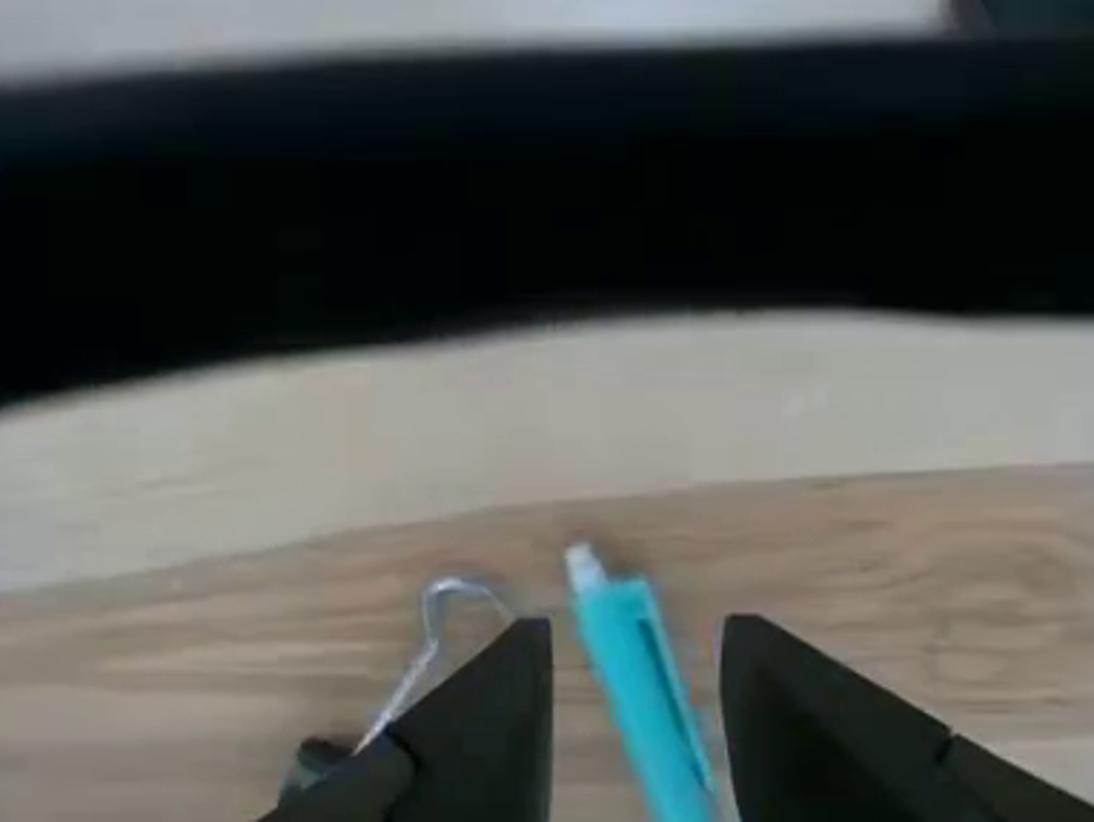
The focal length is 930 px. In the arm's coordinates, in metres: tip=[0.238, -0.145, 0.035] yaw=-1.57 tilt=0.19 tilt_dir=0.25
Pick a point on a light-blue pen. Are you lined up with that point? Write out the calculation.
Light-blue pen: pixel (614, 602)
Where the gripper would land: (634, 566)
Offset right in the image ~ -0.004 m
Offset up in the image ~ -0.006 m
Image right, in the arm's axes = (cos(yaw), sin(yaw)) = (cos(-1.57), sin(-1.57)) = (0.001, -1.000)
Image up, in the arm's axes = (-sin(yaw), cos(yaw)) = (1.000, 0.001)
Move = offset right * image right + offset up * image up = -0.004 * (0.001, -1.000) + (-0.006) * (1.000, 0.001) = (-0.006, 0.004) m
New position = tip + move = (0.238, -0.145) + (-0.006, 0.004) = (0.232, -0.141) m
Length of the move = sqrt((-0.006)**2 + 0.004**2) = 0.007 m
Lined up (within 0.02 m)? 0.007 < 0.02, so yes
